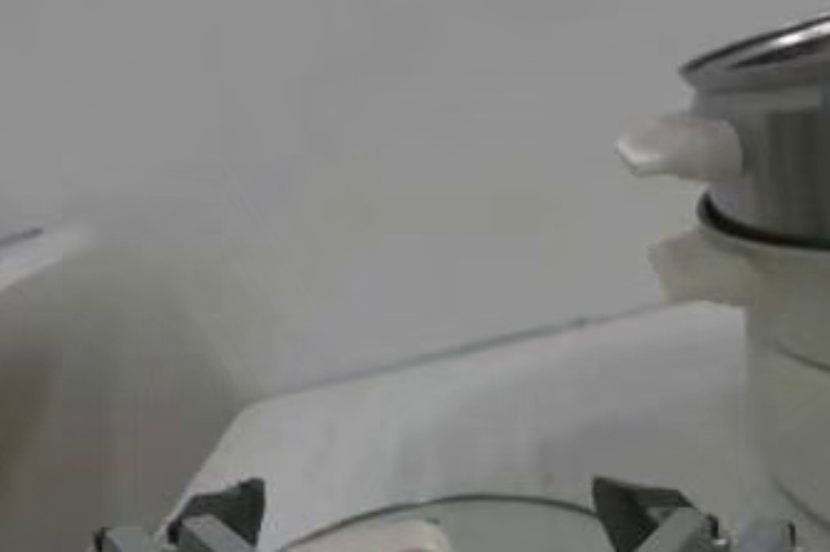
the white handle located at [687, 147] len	0.06m.
